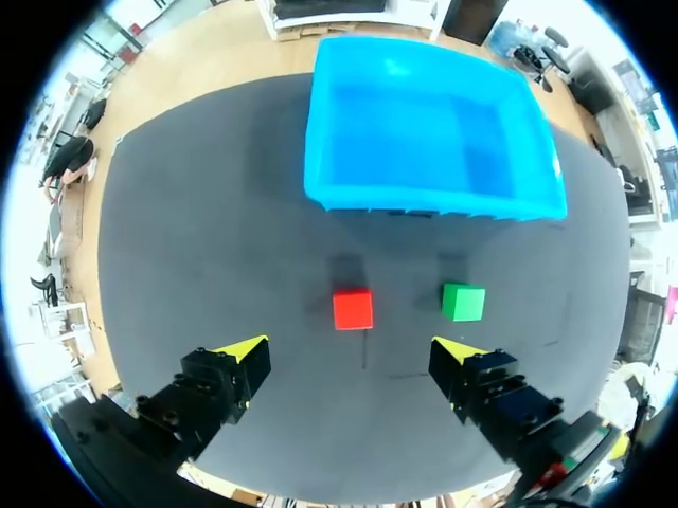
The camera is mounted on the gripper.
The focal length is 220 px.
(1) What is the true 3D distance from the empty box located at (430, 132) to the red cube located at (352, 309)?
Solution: About 0.189 m, straight-line.
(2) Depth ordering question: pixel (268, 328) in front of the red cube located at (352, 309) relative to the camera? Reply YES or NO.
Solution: NO
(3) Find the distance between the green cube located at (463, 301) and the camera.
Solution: 0.168 m from the camera.
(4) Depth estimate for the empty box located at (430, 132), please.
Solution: It's 0.192 m away.
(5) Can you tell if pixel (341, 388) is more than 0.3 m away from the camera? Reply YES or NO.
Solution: NO
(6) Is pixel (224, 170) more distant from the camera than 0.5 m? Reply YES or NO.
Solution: NO
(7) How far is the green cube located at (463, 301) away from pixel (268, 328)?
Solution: Roughly 0.180 m.
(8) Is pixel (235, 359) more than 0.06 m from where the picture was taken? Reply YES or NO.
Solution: YES
